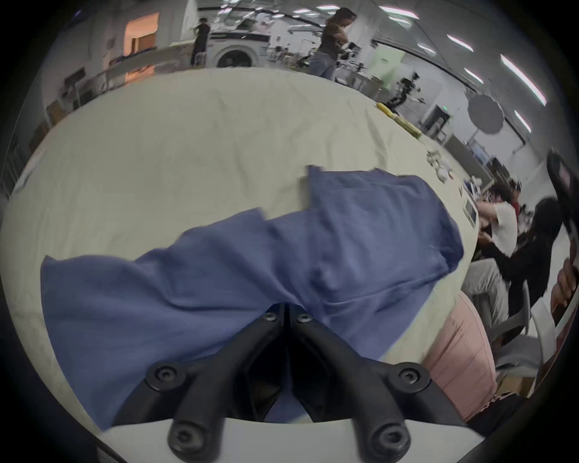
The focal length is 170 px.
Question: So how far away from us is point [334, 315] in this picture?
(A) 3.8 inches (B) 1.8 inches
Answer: A

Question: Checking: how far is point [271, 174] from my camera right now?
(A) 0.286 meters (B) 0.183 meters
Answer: B

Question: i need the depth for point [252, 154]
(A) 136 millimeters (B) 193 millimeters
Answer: B

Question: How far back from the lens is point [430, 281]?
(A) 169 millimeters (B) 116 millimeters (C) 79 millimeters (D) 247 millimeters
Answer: A

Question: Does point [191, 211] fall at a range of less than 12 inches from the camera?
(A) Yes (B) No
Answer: A

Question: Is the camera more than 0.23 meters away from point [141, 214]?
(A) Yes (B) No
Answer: B

